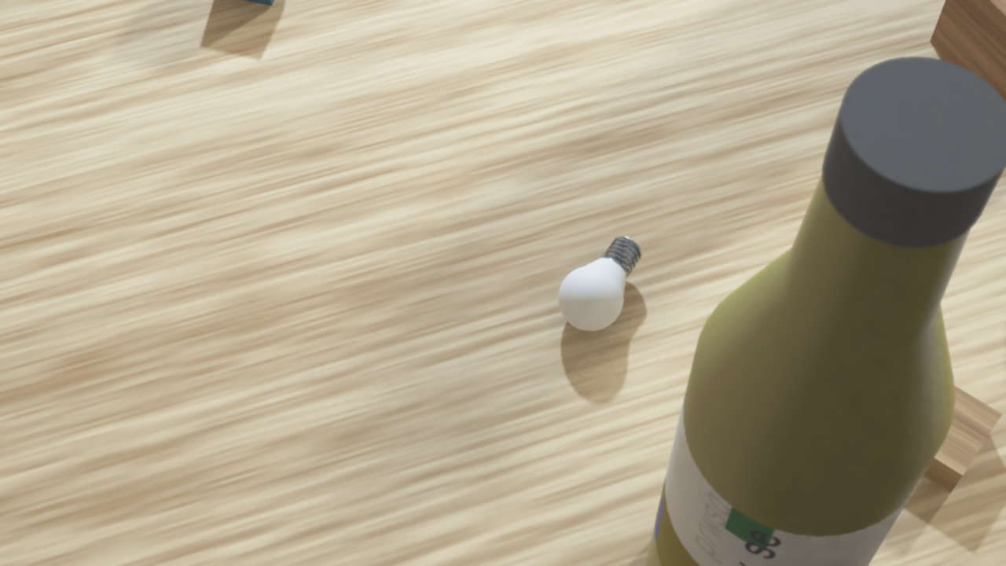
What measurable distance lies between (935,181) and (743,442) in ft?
0.298

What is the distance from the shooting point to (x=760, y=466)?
0.303 metres

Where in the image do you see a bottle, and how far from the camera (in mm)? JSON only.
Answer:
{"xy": [838, 339], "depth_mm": 274}

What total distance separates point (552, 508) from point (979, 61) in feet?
0.812

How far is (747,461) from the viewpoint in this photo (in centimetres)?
30.5

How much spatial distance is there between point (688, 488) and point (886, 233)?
0.390 feet

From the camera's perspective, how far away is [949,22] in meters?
0.539

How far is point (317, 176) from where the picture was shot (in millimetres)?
520

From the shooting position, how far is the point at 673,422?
0.464m

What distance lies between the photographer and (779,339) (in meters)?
0.286

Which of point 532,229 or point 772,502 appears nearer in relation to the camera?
point 772,502

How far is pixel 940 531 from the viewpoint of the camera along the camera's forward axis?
0.443 meters

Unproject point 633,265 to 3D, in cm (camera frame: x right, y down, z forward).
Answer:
(4.6, -0.6, 48.5)

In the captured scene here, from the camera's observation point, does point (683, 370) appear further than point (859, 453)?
Yes

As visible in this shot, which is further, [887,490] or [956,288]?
[956,288]

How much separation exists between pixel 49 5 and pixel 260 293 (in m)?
0.172

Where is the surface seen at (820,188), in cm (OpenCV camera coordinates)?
(6.0, -1.8, 25.8)

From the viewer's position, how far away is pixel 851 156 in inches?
9.33
